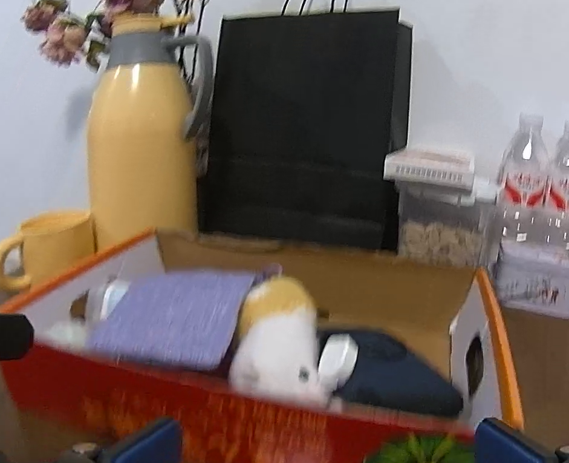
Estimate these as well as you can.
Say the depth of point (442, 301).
0.380 meters
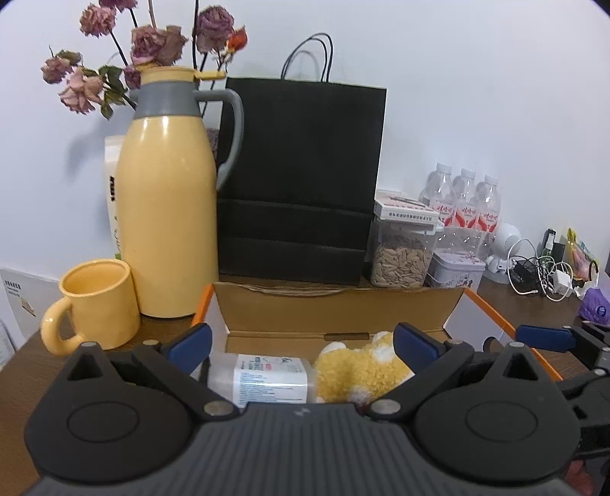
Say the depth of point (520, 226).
0.563 meters
